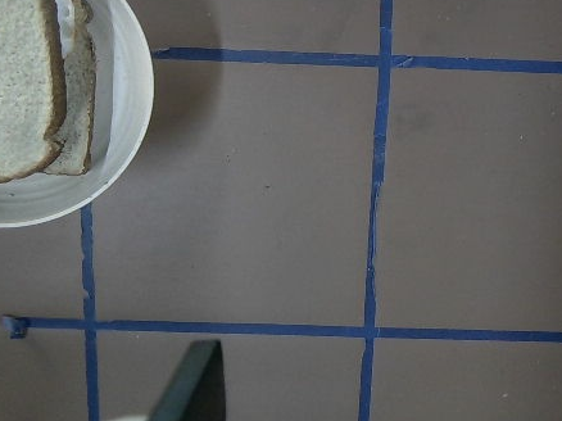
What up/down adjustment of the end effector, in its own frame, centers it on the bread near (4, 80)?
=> up 0.068 metres
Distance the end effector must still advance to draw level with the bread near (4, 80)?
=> about 0.236 metres
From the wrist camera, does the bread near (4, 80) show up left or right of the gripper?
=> left
